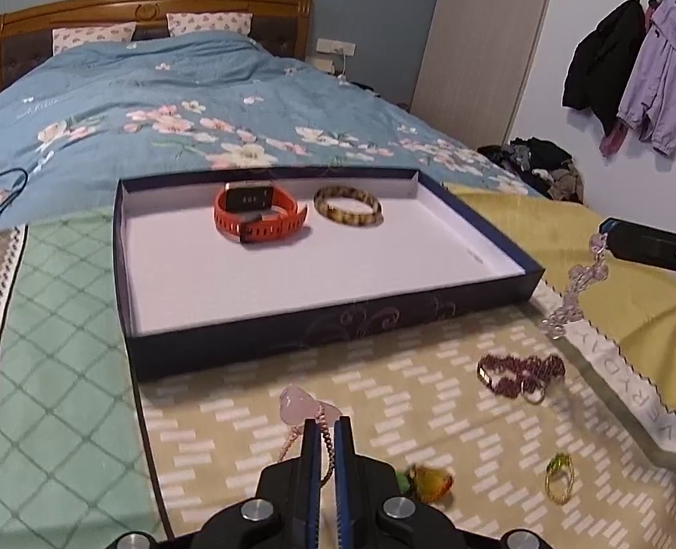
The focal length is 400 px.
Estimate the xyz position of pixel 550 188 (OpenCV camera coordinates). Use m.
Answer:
(0.916, -0.396, 1.545)

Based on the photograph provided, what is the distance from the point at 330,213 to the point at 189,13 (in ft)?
6.724

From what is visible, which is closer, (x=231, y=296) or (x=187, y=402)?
(x=187, y=402)

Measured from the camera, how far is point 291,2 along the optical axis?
1911mm

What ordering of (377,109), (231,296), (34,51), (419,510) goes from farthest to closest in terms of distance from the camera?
(34,51) > (377,109) > (231,296) > (419,510)

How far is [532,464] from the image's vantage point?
0.586 feet

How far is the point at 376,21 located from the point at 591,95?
1.474 m

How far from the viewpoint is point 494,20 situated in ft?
6.109

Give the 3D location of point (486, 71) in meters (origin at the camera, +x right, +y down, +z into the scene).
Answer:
(0.864, -1.212, 2.017)

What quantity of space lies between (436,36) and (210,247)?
2715 mm

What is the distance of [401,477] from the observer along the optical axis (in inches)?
5.96

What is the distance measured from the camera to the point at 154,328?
0.207 m

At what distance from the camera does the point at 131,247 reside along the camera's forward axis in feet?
0.867

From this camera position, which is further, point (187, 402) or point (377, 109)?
point (377, 109)

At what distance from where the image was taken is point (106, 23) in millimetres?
1503

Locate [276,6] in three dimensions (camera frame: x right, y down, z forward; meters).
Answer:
(-0.321, -1.533, 1.882)

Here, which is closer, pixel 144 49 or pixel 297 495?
pixel 297 495

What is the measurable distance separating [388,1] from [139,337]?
8.949 ft

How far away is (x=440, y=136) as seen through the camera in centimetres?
115.0

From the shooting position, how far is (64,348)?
180 mm

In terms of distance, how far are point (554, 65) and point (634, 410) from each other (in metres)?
2.029

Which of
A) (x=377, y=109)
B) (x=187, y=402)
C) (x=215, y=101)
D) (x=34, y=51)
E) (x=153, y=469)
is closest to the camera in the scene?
(x=153, y=469)

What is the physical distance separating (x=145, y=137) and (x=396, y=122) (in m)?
0.812
